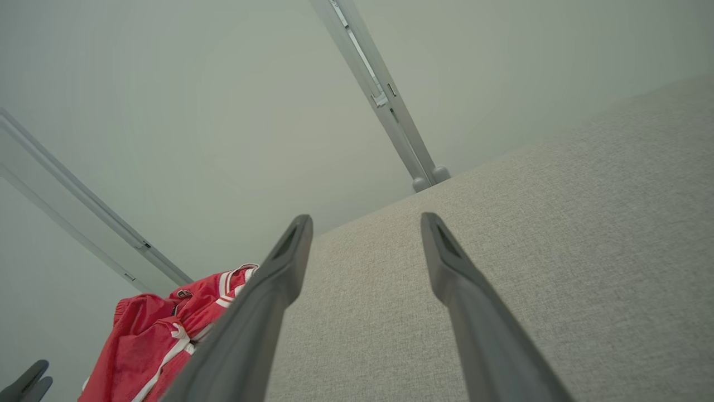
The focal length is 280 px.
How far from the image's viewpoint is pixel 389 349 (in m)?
0.236

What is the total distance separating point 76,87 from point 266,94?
1.760ft

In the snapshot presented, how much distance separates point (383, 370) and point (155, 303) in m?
0.407

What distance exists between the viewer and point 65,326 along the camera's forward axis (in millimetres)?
673

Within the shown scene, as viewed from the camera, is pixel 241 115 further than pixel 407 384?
Yes

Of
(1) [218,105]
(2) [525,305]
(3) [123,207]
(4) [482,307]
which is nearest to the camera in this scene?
(4) [482,307]

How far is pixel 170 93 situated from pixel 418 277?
2.515 feet

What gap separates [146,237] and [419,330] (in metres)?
1.038

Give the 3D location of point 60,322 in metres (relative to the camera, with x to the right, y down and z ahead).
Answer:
(-0.765, 0.316, 0.669)

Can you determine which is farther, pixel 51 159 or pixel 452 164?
pixel 51 159

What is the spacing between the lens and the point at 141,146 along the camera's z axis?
2.523 ft

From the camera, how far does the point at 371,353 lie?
0.242 m

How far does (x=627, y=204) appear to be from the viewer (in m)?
0.225

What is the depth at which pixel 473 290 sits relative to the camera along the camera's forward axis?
2.95 inches

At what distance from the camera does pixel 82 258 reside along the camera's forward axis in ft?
2.563

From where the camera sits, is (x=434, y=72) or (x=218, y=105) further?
(x=218, y=105)

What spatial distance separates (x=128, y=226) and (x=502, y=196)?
3.666 ft

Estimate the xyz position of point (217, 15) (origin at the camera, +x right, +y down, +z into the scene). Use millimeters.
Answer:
(-312, -415, 603)

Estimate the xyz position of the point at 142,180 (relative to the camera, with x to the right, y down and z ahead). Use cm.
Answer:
(-65.0, -6.1, 82.2)

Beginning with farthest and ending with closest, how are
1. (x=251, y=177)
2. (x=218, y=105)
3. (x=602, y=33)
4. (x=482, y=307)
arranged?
1. (x=251, y=177)
2. (x=218, y=105)
3. (x=602, y=33)
4. (x=482, y=307)

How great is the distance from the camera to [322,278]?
375 millimetres

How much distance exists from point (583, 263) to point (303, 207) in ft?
2.257

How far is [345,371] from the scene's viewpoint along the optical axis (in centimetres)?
24.2
